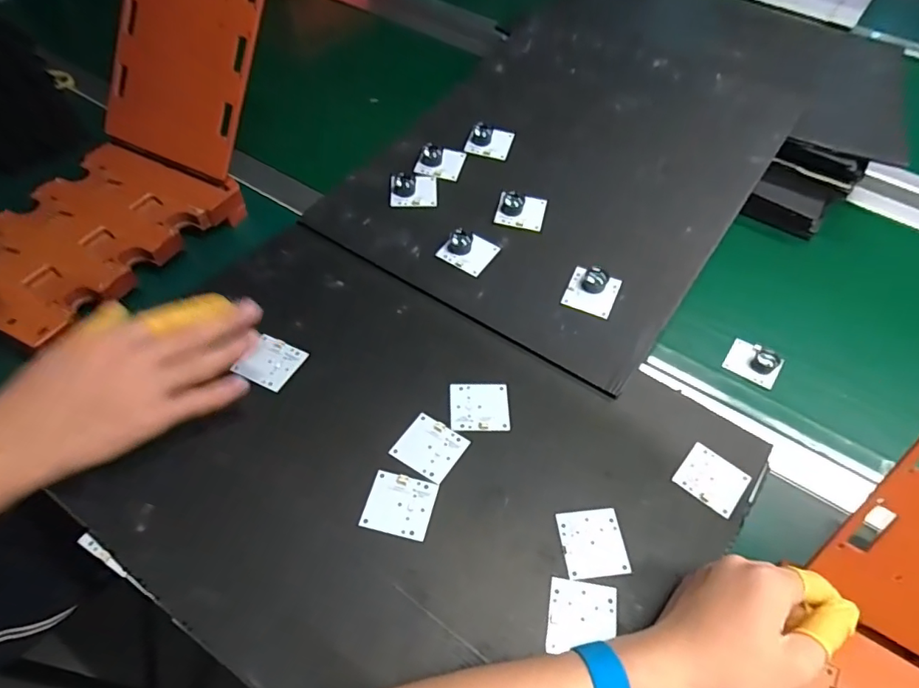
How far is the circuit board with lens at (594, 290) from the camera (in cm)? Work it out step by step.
Edge pixels: (569, 281), (616, 299)
Actual size ≈ 4.7 cm
Size in pixels = √((616 - 569)² + (299 - 281)²) = 50 px
Focal length ≈ 510 px
Distance = focal length × actual size / size in pixels = 510 × 4.7 / 50 = 47.9 cm
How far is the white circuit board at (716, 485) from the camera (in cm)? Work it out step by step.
Edge pixels: (683, 460), (741, 499)
Actual size ≈ 5.4 cm
Size in pixels = √((741 - 683)² + (499 - 460)²) = 70 px
Distance = focal length × actual size / size in pixels = 510 × 5.4 / 70 = 39.3 cm
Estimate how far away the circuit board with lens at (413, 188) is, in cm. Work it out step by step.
Edge pixels: (389, 190), (437, 190)
Actual size ≈ 4.9 cm
Size in pixels = 437 - 389 = 48 px
Distance = focal length × actual size / size in pixels = 510 × 4.9 / 48 = 52.1 cm
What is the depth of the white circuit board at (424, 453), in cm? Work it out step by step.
Edge pixels: (403, 433), (454, 466)
Actual size ≈ 4.7 cm
Size in pixels = √((454 - 403)² + (466 - 433)²) = 61 px
Distance = focal length × actual size / size in pixels = 510 × 4.7 / 61 = 39.3 cm
